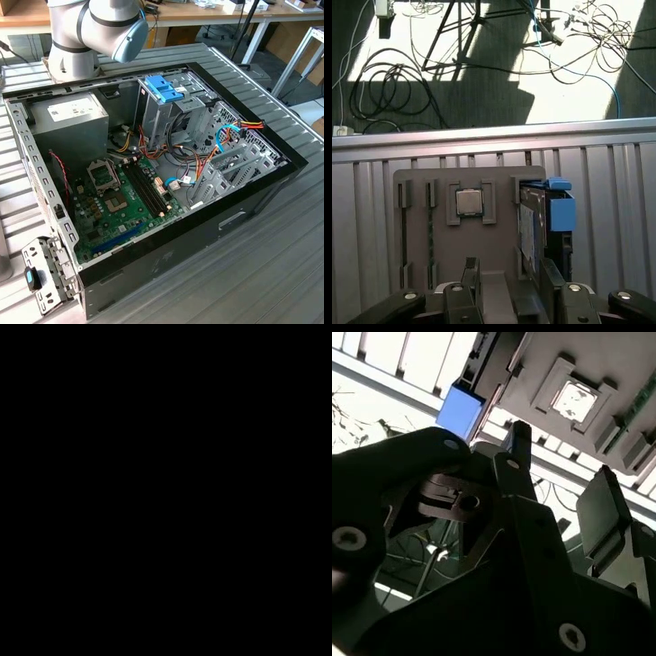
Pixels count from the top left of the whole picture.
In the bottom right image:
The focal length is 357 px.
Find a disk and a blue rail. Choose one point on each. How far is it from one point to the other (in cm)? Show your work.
Disk: pixel (501, 338), depth ≈ 18.3 cm
Blue rail: pixel (461, 412), depth ≈ 20.2 cm
Gap in the image plane ≈ 4.2 cm
Depth gap = 20.2 - 18.3 = 1.9 cm
Total distance = √(gap in the image plane² + depth gap²) = √(4.2² + 1.9²) = 4.6 cm
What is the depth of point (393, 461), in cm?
9.0
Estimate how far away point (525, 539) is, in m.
0.08
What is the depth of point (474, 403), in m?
0.20
